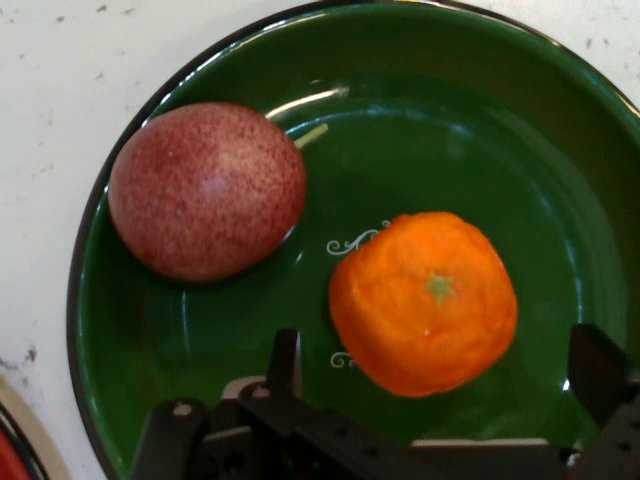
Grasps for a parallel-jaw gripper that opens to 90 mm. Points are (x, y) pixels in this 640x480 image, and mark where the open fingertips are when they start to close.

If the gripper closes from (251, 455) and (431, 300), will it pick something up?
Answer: No

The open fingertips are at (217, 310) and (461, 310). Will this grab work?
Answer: No

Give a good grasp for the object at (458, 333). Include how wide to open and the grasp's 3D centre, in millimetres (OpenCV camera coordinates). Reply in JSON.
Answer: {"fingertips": [[363, 208], [472, 409]], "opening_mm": 83, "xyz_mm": [35, 24, 222]}

